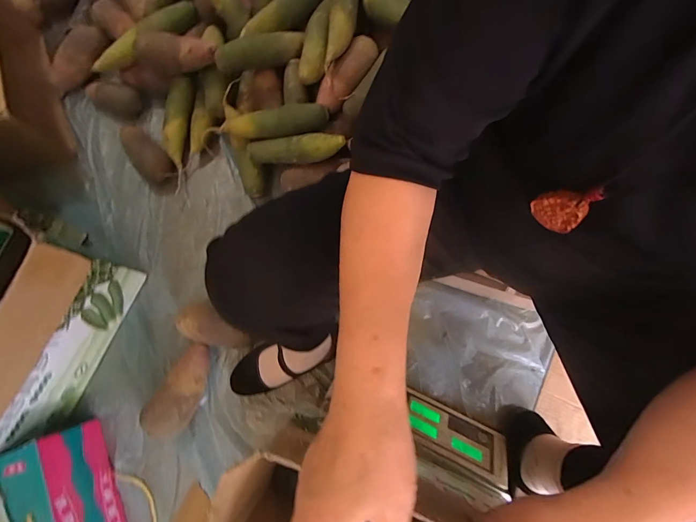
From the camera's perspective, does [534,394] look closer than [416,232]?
No

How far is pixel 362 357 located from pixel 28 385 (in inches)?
25.81

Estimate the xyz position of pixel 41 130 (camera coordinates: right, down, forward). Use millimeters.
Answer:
(-639, -272, 724)

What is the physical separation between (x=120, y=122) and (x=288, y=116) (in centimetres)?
44.3

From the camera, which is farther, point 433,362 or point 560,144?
point 433,362

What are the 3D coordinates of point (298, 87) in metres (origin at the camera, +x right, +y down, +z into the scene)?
(-0.100, -0.356, 0.712)

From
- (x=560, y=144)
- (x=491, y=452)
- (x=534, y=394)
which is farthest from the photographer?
(x=534, y=394)

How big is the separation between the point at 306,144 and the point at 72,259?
436 mm

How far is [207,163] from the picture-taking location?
31.23 inches

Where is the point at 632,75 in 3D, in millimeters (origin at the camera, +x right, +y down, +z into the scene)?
(131, -86, 161)

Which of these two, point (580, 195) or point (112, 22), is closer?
point (580, 195)

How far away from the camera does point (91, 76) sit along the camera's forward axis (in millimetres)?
810

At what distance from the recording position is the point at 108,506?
0.633 meters

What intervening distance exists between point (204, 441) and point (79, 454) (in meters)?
0.208

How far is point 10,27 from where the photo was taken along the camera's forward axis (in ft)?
2.661

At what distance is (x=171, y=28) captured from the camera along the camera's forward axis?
0.777 m

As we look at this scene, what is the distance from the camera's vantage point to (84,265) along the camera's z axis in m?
0.567

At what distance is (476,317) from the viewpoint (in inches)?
27.94

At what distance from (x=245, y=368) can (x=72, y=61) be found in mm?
801

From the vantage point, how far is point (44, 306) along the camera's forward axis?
1.769ft

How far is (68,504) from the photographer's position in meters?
0.556

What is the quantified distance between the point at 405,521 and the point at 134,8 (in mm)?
1101

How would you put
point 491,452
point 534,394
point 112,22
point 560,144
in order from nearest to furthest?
1. point 560,144
2. point 491,452
3. point 534,394
4. point 112,22
